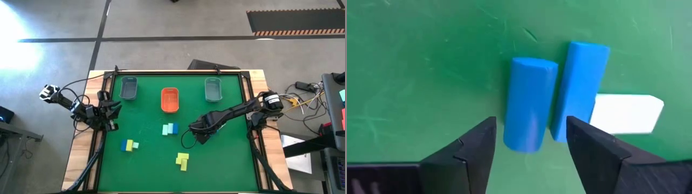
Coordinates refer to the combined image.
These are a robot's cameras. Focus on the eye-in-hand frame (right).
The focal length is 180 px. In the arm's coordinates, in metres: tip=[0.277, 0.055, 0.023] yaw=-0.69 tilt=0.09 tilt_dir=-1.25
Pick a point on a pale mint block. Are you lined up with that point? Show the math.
Pale mint block: at (624, 112)
Going straight down, the gripper lands at: (532, 116)
Gap right in the picture ~ 0.079 m
Gap up in the picture ~ -0.009 m, after correcting for the viewing angle (in raw pixels, the point is above the landing spot)
Picture right, in the arm's axes = (cos(yaw), sin(yaw)) = (cos(-0.69), sin(-0.69)) = (0.771, -0.637)
Picture up, in the arm's axes = (-sin(yaw), cos(yaw)) = (0.637, 0.771)
Move = gap right * picture right + gap up * picture up = 0.079 * (0.771, -0.637) + (-0.009) * (0.637, 0.771) = (0.055, -0.057) m
Goal = tip + move = (0.277, 0.055) + (0.055, -0.057) = (0.332, -0.002) m
Length of the move = sqrt(0.055**2 + (-0.057)**2) = 0.079 m
Lined up (within 0.02 m)? 0.079 >= 0.02, so no
